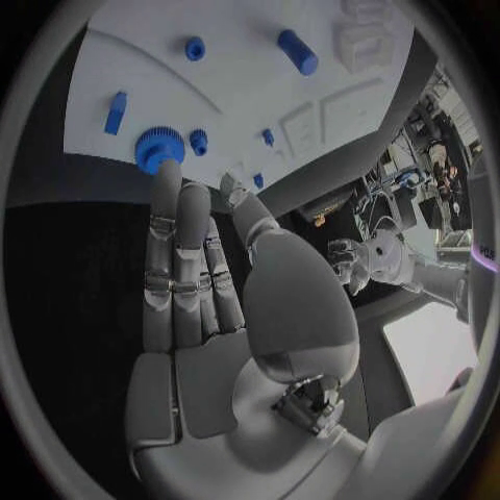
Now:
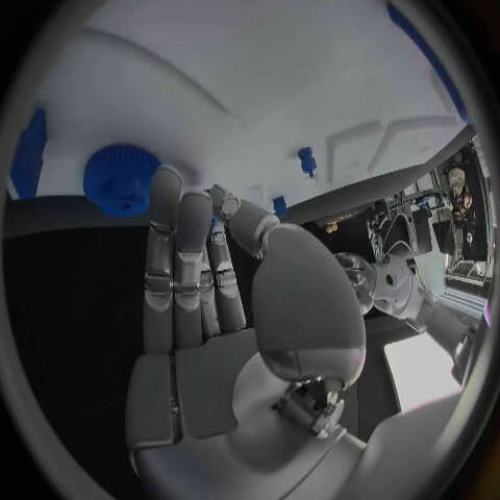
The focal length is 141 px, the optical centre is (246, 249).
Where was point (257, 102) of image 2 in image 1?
[233, 105]
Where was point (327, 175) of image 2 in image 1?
[289, 150]
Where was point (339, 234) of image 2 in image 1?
[327, 226]
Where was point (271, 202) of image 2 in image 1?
[252, 179]
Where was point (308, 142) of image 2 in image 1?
[267, 125]
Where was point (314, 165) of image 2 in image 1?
[272, 141]
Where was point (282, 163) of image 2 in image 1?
[253, 142]
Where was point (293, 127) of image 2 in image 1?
[255, 117]
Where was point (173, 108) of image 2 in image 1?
[192, 109]
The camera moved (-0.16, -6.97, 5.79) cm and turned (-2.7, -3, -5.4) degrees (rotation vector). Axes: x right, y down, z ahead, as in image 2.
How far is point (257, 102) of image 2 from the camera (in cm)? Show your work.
Same point in image 1: (233, 105)
Lens distortion: small
Corrected for the turn = (233, 105) rotated by (2.7, 3, 5.4) degrees = (255, 91)
Shift in y = 91 - 102 = -11 px
Pixels from centre = 91 - 249 = -158 px
Depth = (focal length × move down - pixels from centre × move ahead) / shift = (141 × (-6.97) - (-158) × 5.79) / (-11) = (-982.77 - (-914.82)) / (-11) = -67.95 / (-11) = 6.2 cm
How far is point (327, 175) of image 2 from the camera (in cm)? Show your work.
Same point in image 1: (289, 150)
Lens distortion: too large to triangulate
Estimated depth ≈ 16.5 cm
